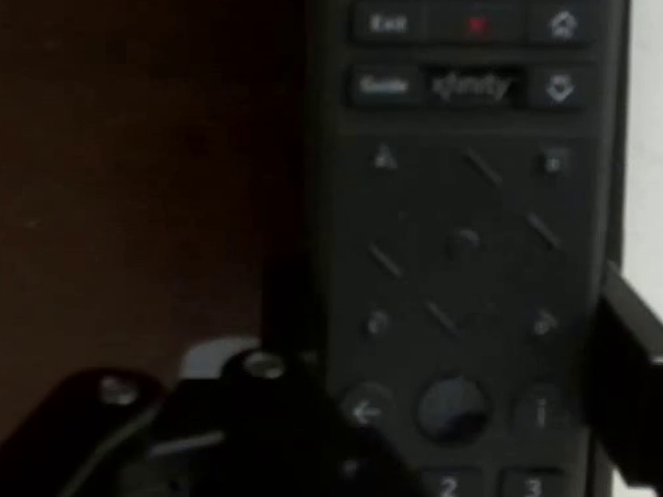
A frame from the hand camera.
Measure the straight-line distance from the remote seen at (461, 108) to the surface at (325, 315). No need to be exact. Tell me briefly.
The distance from the remote seen at (461, 108) to the surface at (325, 315) is 4 centimeters.
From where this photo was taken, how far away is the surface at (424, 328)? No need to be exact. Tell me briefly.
The camera is separated from the surface at (424, 328) by 15 centimeters.
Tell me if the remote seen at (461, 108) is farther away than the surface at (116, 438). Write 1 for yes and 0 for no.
1
